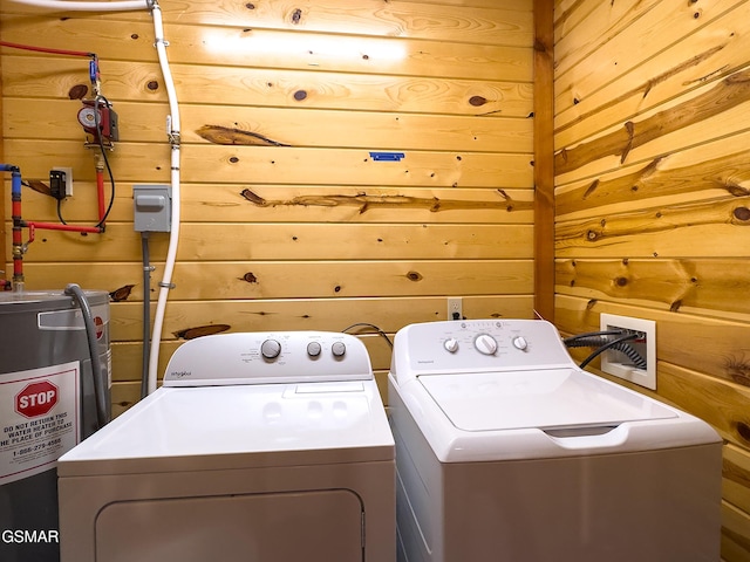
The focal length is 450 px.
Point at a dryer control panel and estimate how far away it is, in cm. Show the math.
Pixel: (267, 360)
Endpoints: (166, 367), (368, 355)
Apparent size = √((368 − 166)² + (367 − 355)²) = 202 px
Physical size ≈ 67.8 cm
Distance from the camera = focal length × physical size / apparent size = 450 × 67.8 / 202 = 151.0 cm
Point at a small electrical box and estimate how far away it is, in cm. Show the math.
Pixel: (152, 207)
Endpoints: (150, 185), (154, 231)
Apparent size = √((154 − 150)² + (231 − 185)²) = 46 px
Physical size ≈ 17.5 cm
Distance from the camera = focal length × physical size / apparent size = 450 × 17.5 / 46 = 171.2 cm
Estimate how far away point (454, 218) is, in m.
1.944
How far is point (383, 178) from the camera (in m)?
1.897
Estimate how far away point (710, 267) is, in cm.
127.1
